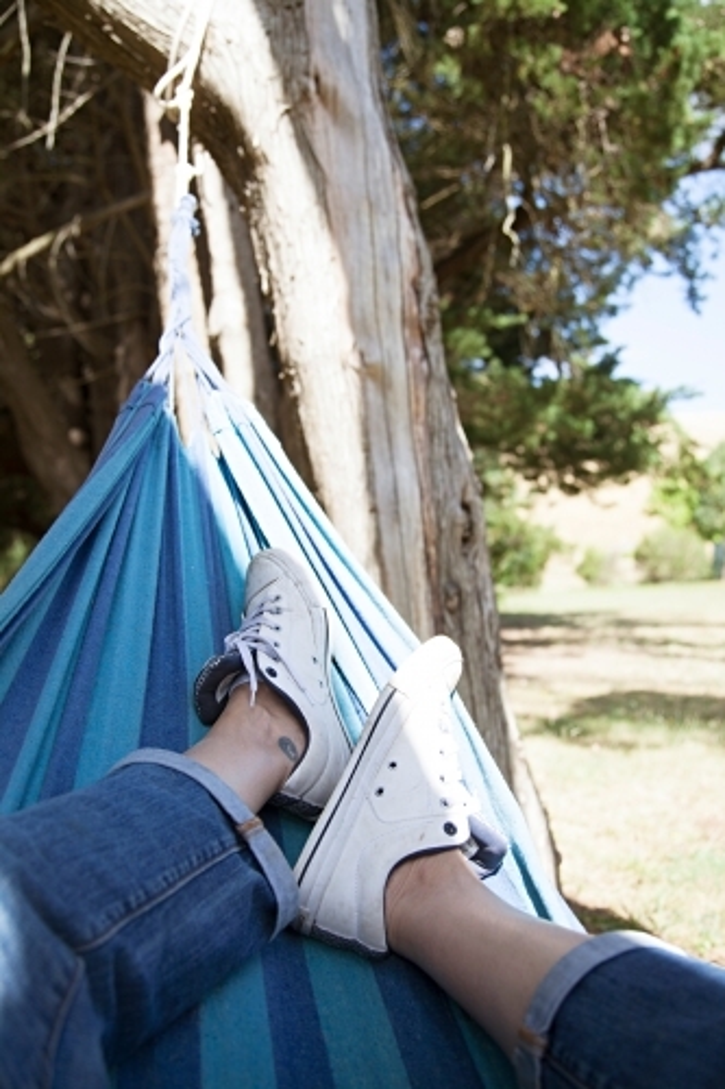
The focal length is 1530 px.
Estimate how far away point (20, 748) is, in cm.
122.4
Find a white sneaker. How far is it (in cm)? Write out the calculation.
Location: (390, 806)
Opposite edges: (334, 944), (456, 647)
Apparent size = √((456 - 334)² + (944 - 647)²) = 321 px
Physical size ≈ 24.8 cm
Depth = focal length × physical size / apparent size = 1530 × 24.8 / 321 = 118.2 cm
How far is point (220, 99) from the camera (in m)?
1.574
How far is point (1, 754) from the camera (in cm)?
122.1
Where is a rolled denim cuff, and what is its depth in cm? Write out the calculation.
Location: (240, 824)
Opposite edges: (164, 750), (299, 900)
Apparent size = √((299 - 164)² + (900 - 750)²) = 202 px
Physical size ≈ 14.5 cm
Depth = focal length × physical size / apparent size = 1530 × 14.5 / 202 = 109.8 cm
